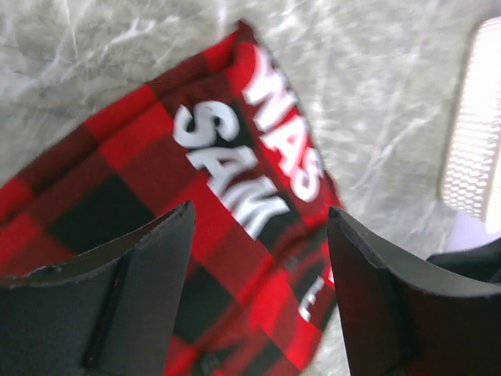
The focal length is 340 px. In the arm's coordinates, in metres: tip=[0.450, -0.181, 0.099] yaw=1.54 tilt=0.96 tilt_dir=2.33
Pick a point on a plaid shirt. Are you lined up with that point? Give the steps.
Plaid shirt: pixel (214, 135)
Going straight down, the gripper lands at: (190, 183)
Error right in the picture ≈ 0.016 m
Error up in the picture ≈ 0.027 m
Picture right, in the arm's axes = (cos(yaw), sin(yaw)) = (cos(1.54), sin(1.54)) = (0.031, 1.000)
Picture up, in the arm's axes = (-sin(yaw), cos(yaw)) = (-1.000, 0.031)
Move = error right × picture right + error up × picture up = 0.016 × (0.031, 1.000) + 0.027 × (-1.000, 0.031) = (-0.027, 0.017) m
Target = tip + move = (0.450, -0.181) + (-0.027, 0.017) = (0.423, -0.164) m
Distance to move = √((-0.027)² + 0.017²) = 0.032 m
Lined up (within 0.02 m)? 0.032 ≥ 0.02, so no
